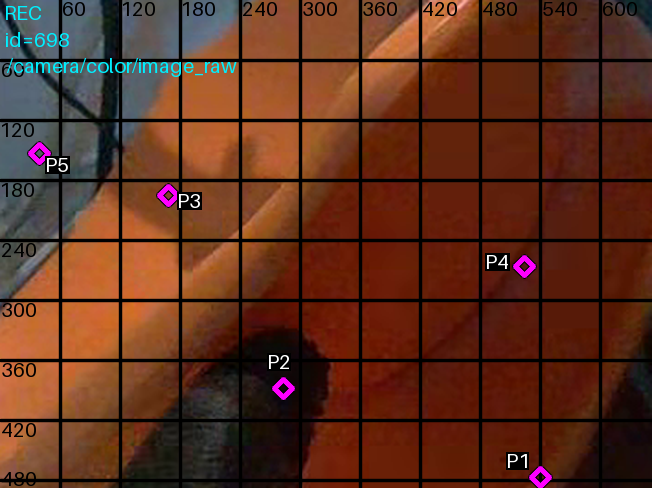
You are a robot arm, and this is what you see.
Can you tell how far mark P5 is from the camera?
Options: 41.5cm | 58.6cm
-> 41.5cm
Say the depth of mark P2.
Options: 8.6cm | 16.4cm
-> 8.6cm
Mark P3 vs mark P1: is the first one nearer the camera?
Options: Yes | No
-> No
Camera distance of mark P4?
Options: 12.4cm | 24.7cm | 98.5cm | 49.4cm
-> 12.4cm
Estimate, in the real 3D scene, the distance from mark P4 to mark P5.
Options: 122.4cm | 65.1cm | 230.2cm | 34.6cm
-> 34.6cm
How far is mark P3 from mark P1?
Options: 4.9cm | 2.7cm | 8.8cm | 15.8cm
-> 15.8cm
